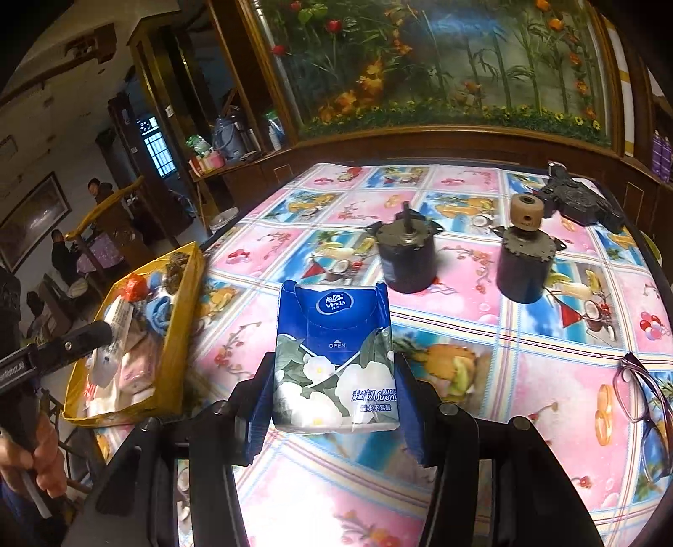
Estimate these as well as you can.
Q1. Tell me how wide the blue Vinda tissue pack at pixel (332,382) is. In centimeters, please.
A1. 5.1 centimeters.

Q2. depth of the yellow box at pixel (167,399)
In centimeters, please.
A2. 20.2 centimeters.

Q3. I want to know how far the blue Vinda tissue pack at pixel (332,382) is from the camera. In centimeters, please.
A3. 10.3 centimeters.

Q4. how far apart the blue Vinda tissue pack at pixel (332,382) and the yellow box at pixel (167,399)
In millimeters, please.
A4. 204 millimeters.

